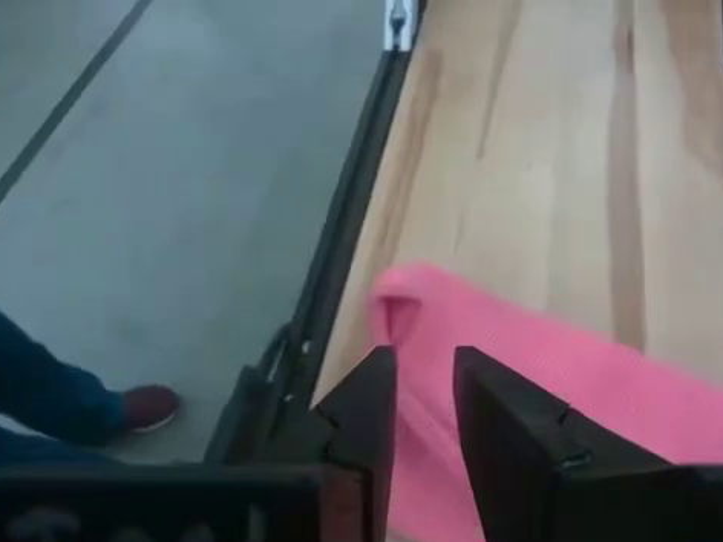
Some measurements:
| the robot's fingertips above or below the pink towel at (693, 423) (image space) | Above |
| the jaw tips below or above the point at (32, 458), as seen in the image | Above |
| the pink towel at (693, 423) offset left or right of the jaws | 0.11 m to the right |
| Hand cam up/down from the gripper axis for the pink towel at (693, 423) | Down |
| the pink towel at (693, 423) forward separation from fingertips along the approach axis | 0.07 m |
